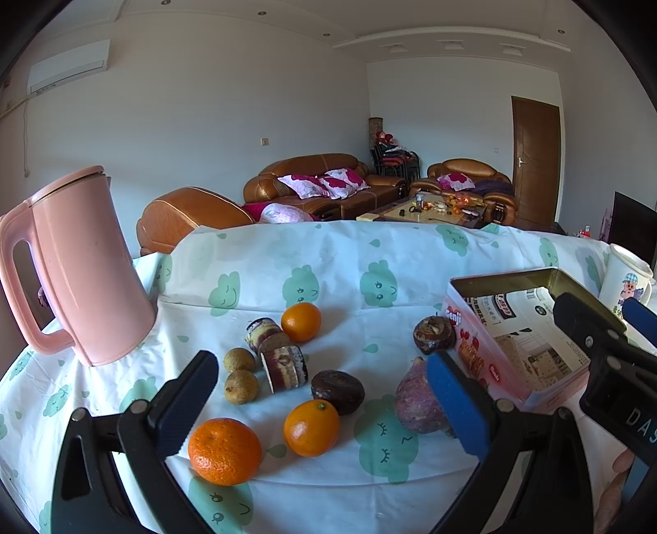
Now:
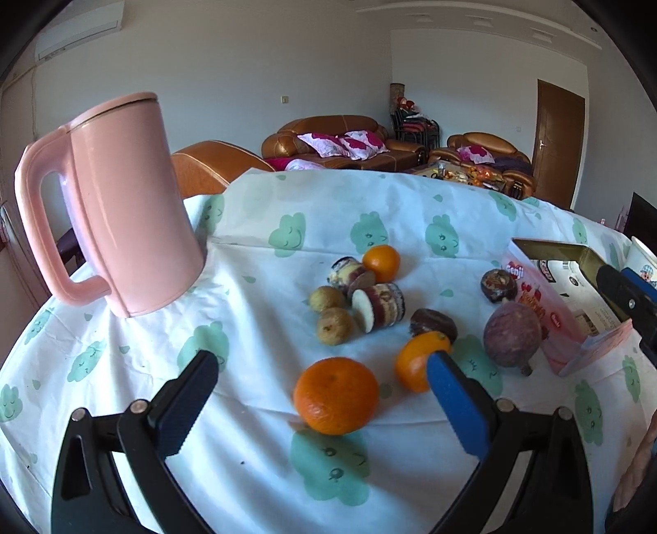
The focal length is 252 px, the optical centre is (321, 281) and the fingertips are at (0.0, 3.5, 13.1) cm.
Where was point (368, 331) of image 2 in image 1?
[272, 392]
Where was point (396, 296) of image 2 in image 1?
[296, 359]
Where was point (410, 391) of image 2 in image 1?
[298, 454]
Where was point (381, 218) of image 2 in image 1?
[314, 271]
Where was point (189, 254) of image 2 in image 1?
[138, 313]
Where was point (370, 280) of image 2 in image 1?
[278, 342]
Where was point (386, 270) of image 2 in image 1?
[302, 329]
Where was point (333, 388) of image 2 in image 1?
[212, 445]
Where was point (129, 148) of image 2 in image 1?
[79, 222]
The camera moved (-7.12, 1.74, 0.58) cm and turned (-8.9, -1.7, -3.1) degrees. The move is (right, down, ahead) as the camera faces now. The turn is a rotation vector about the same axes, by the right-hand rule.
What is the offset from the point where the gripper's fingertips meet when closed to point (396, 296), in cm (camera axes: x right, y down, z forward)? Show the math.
In image 1: (296, 359)
Lens distortion: small
With the camera's turn undone = (296, 359) rotated by (8.9, 1.7, 3.1) degrees = (301, 316)
Parallax in x = 301 - 396 = -95 px
Pixels from centre = 301 - 321 = -20 px
Depth = (focal length * move right - pixels from centre * move ahead) / parallax = (252 * (-7.12) - (-20) * 0.58) / (-95) = (-1794.24 - (-11.6)) / (-95) = -1782.64 / (-95) = 18.8 cm
Right of the camera: about 5.8 cm
Down from the camera: about 1.2 cm
Offset = (right, down, depth) - fingertips = (5.8, 1.2, 18.8) - (0.0, 3.5, 13.1) = (5.8, -2.3, 5.7) cm
Would closing now pinch that exact spot? no
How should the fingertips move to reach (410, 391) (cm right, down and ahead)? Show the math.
In image 1: (298, 454)
Lens distortion: too large to triangulate
Estimated depth: about 14.8 cm
Right of the camera: about 5.9 cm
Down from the camera: about 7.3 cm
Offset = (right, down, depth) - fingertips = (5.9, 7.3, 14.8) - (0.0, 3.5, 13.1) = (5.9, 3.8, 1.7) cm
Would closing now pinch that exact spot? no
